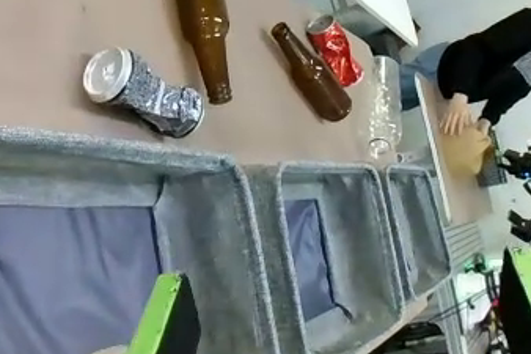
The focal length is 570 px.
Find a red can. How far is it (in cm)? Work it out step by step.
Position in the image: (324, 33)
Opposite edges: (316, 19), (357, 81)
Span in the image = √((357 − 316)² + (81 − 19)²) = 74 px
Actual span ≈ 12.9 cm
Distance from the camera = focal length × actual span ÷ span in the image = 570 × 12.9 ÷ 74 = 99.4 cm
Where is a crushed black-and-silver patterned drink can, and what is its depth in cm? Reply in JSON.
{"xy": [118, 77], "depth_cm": 44.5}
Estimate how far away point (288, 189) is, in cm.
71.0
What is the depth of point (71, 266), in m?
0.40
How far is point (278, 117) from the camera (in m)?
0.78
